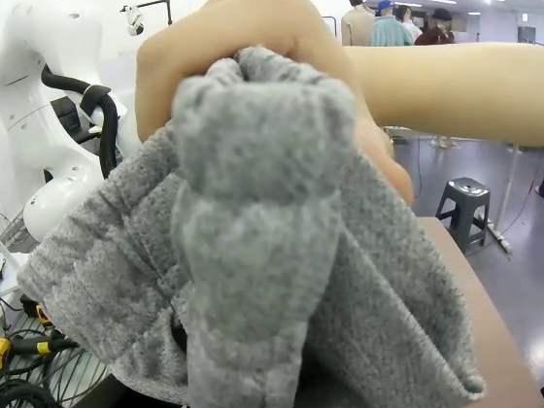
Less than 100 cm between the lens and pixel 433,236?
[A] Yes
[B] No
[A] Yes
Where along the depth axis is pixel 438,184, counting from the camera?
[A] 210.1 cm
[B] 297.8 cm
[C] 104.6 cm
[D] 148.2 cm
[B] 297.8 cm
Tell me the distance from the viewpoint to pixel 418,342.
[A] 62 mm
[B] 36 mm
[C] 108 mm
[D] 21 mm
[A] 62 mm
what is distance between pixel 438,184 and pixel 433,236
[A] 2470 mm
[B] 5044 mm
[A] 2470 mm
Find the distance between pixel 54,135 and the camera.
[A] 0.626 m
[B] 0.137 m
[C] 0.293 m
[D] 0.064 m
[A] 0.626 m
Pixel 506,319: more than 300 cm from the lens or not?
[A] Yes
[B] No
[B] No
